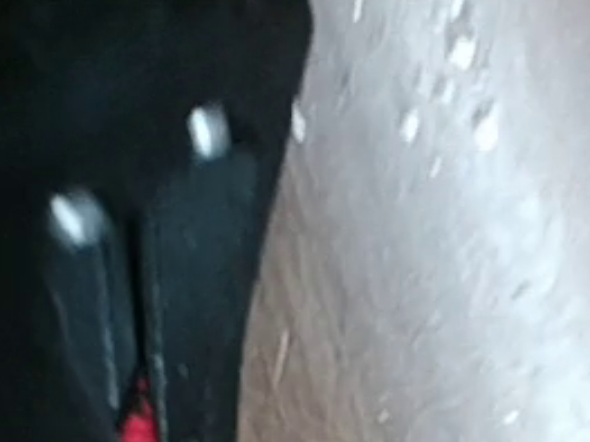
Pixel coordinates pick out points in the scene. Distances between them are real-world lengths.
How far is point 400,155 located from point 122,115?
0.072m

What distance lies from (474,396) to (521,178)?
37mm

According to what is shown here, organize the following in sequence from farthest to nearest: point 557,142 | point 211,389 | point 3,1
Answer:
point 557,142 > point 211,389 > point 3,1

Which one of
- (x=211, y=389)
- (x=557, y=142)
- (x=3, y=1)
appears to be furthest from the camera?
(x=557, y=142)

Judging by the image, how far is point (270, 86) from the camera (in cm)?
8.2

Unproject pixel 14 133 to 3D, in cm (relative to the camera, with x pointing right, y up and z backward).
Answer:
(-1.8, 0.6, -4.8)

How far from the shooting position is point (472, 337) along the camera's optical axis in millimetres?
119

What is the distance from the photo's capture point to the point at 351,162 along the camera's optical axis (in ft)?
0.402

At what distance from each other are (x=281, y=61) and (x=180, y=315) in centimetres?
3.1

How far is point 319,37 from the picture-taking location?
126 millimetres

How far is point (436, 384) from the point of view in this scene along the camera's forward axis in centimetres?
11.7

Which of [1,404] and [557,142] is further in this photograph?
[557,142]

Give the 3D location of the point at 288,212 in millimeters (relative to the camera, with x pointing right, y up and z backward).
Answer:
(-1, 1, -120)

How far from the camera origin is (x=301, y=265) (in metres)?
0.119

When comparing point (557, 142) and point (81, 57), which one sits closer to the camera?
point (81, 57)

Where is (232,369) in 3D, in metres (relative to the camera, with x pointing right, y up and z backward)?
(-0.008, -0.019, -0.095)

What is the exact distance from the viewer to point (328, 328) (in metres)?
0.118

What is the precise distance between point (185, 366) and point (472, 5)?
8.2 cm

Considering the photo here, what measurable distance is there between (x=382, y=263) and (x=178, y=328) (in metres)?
0.043

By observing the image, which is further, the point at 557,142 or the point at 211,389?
the point at 557,142

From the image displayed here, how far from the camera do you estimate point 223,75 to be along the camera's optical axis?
0.071 meters

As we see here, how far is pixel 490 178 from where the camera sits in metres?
0.123

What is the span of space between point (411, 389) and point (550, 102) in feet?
0.181
